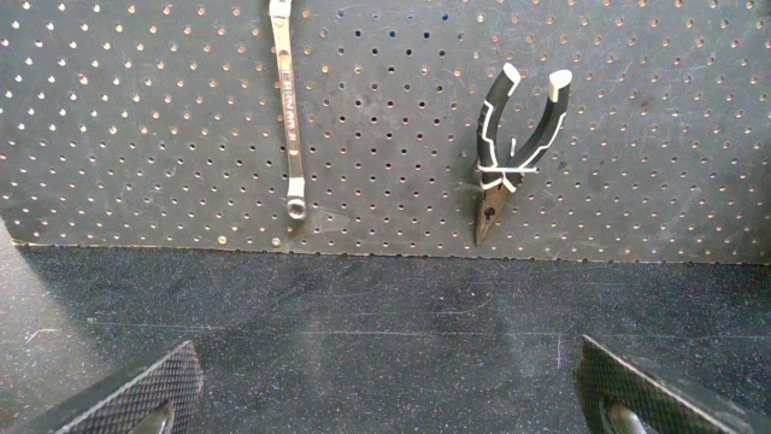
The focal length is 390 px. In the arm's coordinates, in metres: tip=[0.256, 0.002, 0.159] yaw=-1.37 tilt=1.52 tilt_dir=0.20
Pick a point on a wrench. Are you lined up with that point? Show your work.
Wrench: at (287, 109)
Going straight down, the gripper lands: below the image
Gap right in the image ≈ -0.085 m
Gap up in the image ≈ 0.235 m
Image right, in the arm's axes = (cos(yaw), sin(yaw)) = (cos(-1.37), sin(-1.37)) = (0.199, -0.980)
Image up, in the arm's axes = (-sin(yaw), cos(yaw)) = (0.980, 0.199)
Move = gap right × image right + gap up × image up = -0.085 × (0.199, -0.980) + 0.235 × (0.980, 0.199) = (0.213, 0.130) m
Goal = tip + move = (0.256, 0.002) + (0.213, 0.130) = (0.469, 0.132) m
Distance to move = √(0.213² + 0.130²) = 0.250 m
Lined up (within 0.02 m)? 0.250 ≥ 0.02, so no
